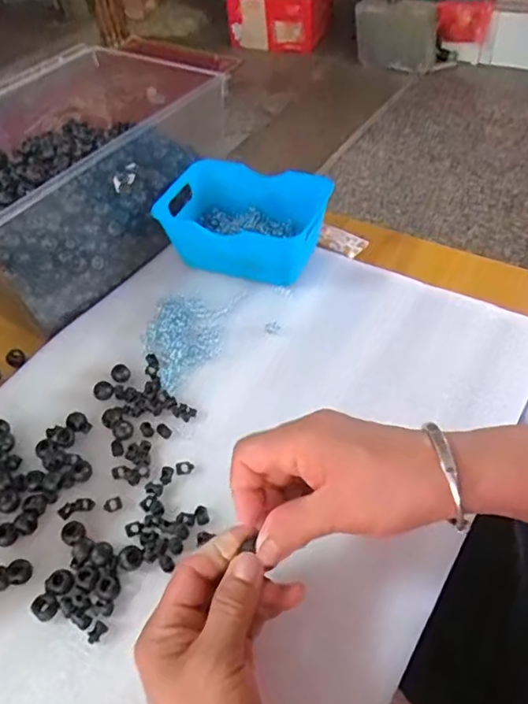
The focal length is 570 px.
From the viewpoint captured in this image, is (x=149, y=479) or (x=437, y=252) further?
(x=437, y=252)

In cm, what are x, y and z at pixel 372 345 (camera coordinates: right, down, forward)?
(9.2, -0.6, 48.1)

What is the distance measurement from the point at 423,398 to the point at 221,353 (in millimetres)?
172

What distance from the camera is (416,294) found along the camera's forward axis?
0.516 meters

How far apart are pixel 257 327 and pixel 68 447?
185 millimetres

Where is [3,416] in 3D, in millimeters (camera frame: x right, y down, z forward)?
(-210, 52, 456)

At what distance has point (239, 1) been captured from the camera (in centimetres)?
219.9

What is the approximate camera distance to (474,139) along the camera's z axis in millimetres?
1750

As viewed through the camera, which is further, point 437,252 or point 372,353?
point 437,252

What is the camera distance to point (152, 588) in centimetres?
35.8

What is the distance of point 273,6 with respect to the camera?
2.234 meters

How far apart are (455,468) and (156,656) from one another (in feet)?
0.560

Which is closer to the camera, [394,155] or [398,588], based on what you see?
[398,588]

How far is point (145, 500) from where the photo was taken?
0.398 meters

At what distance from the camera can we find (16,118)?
2160 millimetres

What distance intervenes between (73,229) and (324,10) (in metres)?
2.059

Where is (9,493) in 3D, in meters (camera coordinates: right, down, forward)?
(-0.183, 0.102, 0.408)

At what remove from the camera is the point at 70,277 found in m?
0.512

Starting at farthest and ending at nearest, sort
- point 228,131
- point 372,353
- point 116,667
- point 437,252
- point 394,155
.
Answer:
point 228,131 > point 394,155 > point 437,252 > point 372,353 > point 116,667

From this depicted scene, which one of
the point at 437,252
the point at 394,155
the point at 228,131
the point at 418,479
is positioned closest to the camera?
the point at 418,479

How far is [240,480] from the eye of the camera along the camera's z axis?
309 mm

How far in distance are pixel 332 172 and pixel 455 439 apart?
4.860 feet

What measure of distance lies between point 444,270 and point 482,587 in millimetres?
313
